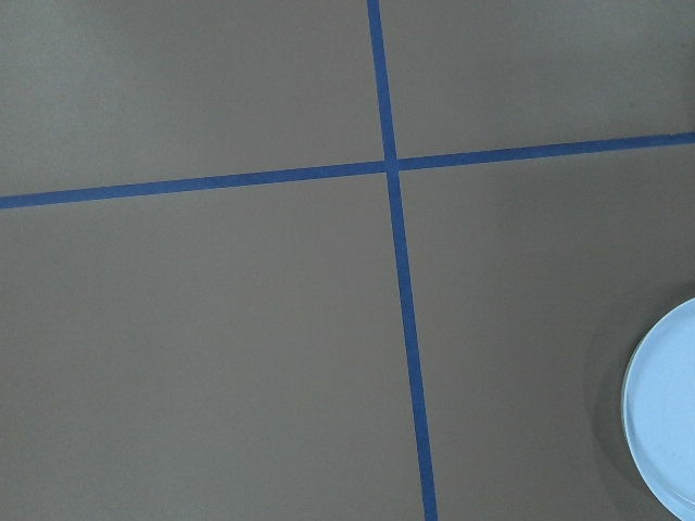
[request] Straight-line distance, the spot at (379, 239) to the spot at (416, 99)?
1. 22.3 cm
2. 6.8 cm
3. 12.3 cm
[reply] 3. 12.3 cm
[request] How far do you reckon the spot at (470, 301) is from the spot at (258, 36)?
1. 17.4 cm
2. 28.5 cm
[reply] 2. 28.5 cm
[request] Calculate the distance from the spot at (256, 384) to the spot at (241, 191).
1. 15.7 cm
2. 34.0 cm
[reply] 1. 15.7 cm
